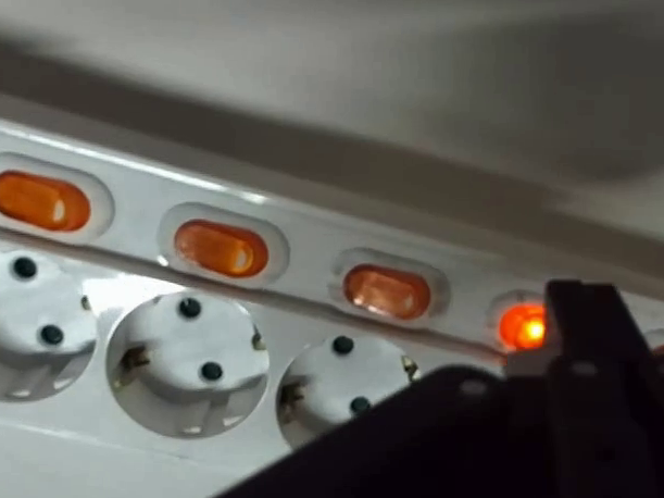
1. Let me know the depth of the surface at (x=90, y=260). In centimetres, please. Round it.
20 cm.
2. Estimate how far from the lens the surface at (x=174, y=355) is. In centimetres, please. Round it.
Approximately 22 cm.
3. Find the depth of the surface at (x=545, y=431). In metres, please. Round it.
Looks like 0.12 m.
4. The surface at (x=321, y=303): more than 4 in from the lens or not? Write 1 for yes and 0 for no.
1
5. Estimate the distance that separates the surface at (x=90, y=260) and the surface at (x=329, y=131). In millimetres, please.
The distance is about 72 mm.
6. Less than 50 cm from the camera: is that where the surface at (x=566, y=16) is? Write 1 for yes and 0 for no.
1
